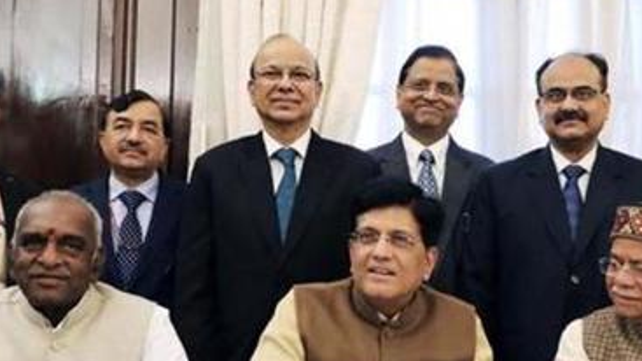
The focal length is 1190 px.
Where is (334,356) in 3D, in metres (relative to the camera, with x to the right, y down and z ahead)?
(0.03, 0.42, 2.86)

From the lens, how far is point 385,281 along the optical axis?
113 inches

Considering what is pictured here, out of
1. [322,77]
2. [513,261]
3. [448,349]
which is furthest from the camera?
[322,77]

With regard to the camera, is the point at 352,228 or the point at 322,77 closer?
the point at 352,228

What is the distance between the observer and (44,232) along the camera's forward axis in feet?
8.99

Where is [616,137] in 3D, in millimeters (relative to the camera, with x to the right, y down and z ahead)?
(1109, -161, 4490)

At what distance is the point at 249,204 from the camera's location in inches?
132

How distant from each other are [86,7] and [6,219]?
4.32 feet

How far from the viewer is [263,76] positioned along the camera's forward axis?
3469 millimetres

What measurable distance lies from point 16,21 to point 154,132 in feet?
3.70

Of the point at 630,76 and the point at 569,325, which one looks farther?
the point at 630,76

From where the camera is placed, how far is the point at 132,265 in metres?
3.50

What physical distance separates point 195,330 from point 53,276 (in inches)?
24.6

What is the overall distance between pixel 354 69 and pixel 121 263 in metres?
1.25

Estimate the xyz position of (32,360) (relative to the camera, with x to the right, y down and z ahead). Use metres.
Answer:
(-0.66, 0.41, 2.73)

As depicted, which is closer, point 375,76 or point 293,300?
point 293,300

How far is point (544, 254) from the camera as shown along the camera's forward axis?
133 inches

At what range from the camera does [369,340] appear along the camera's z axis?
2896 mm

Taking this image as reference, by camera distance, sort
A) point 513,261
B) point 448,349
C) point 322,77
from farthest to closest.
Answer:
point 322,77 > point 513,261 > point 448,349

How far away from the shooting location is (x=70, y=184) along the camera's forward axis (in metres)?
4.40

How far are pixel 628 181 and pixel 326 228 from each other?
2.90 feet

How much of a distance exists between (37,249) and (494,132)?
7.26ft

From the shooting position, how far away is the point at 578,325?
2896mm
